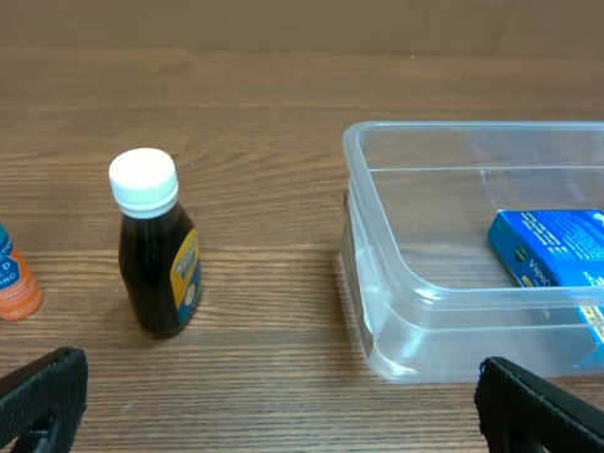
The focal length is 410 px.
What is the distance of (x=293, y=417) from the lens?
219 mm

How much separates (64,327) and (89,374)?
3.8 cm

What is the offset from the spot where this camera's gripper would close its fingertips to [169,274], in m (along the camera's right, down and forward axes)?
(-0.062, -0.009, 0.111)

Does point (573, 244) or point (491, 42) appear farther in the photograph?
point (491, 42)

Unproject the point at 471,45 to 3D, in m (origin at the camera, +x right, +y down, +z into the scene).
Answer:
(0.243, -0.261, 0.600)

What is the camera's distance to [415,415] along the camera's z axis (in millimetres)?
226

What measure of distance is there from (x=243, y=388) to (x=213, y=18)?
1.612 ft

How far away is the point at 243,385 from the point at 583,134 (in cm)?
26.3

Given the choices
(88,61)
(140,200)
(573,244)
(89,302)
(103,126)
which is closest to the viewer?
(140,200)

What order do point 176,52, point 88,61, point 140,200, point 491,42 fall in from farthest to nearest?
point 491,42
point 176,52
point 88,61
point 140,200

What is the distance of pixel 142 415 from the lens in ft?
0.692

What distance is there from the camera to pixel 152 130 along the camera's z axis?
15.91 inches

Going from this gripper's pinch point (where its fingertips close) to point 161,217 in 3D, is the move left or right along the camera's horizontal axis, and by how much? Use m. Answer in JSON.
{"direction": "left", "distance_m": 0.060}

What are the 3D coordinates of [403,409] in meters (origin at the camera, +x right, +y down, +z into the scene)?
(0.056, 0.101, 0.228)

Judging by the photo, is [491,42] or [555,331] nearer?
[555,331]

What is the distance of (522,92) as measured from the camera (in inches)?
20.96

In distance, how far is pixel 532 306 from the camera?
177 millimetres

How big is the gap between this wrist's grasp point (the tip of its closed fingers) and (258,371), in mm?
150

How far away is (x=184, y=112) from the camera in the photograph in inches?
17.05

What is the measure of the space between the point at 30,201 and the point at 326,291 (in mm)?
247

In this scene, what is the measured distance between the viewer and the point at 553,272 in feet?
0.859

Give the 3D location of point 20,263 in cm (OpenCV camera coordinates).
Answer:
(-16.4, 2.2, 22.7)

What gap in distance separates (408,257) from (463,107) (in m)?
0.269

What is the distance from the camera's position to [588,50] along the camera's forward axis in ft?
2.040

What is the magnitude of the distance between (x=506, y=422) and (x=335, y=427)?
5.89 inches

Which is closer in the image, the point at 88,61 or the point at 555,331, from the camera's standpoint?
the point at 555,331

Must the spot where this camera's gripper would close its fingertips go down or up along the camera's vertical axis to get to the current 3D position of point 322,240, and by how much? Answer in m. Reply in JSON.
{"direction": "up", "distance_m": 0.023}
